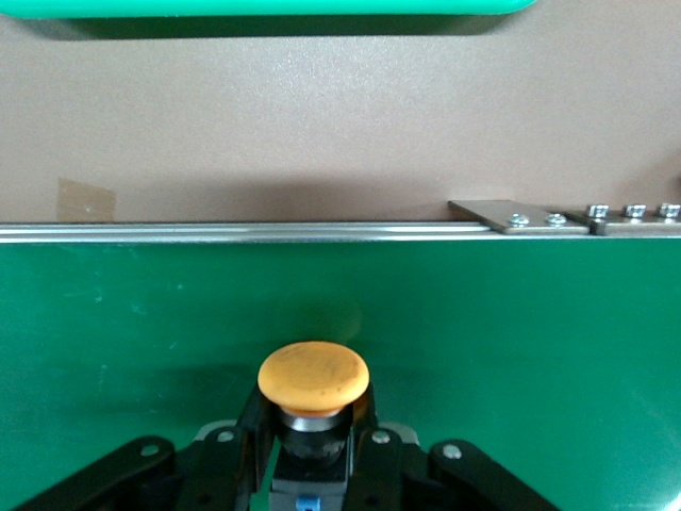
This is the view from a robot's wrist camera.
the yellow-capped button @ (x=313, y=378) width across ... 38 mm
